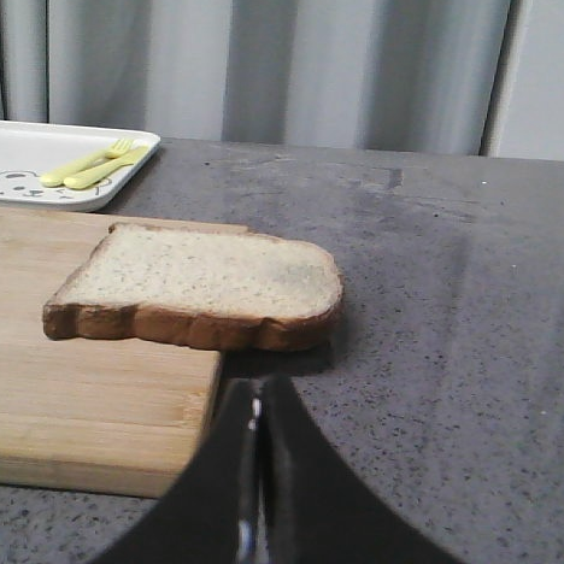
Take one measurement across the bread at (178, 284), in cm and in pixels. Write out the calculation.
Real span ≈ 13.6 cm
Edges: (69, 277), (342, 297)
Span in pixels = √((342 - 69)² + (297 - 277)²) = 274 px
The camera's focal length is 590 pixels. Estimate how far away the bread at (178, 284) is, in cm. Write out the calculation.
Distance = focal length · real span / span in pixels = 590 · 13.6 / 274 = 29.3 cm
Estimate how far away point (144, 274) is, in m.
0.303
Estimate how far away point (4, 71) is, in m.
0.742
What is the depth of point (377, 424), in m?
0.256
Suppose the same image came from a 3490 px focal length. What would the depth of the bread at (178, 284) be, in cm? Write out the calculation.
Distance = focal length · real span / span in pixels = 3490 · 13.6 / 274 = 173.2 cm
